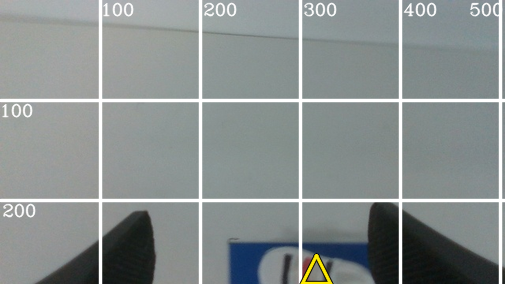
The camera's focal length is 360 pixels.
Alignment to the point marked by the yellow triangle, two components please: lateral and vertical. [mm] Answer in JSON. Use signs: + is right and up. {"right_mm": 68, "up_mm": -211}
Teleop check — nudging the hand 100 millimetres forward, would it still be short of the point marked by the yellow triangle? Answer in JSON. {"estimate": true}
